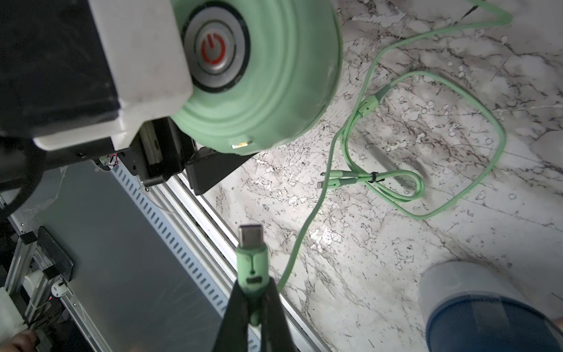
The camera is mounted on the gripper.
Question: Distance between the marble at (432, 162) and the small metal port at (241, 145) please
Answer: approx. 23.8 cm

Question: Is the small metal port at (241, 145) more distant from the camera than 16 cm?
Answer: no

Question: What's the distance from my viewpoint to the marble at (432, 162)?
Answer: approx. 25.9 cm

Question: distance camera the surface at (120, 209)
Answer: approx. 42.5 cm

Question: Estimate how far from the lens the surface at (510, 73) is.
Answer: approx. 22.6 cm

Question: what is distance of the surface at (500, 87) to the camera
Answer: approx. 23.0 cm

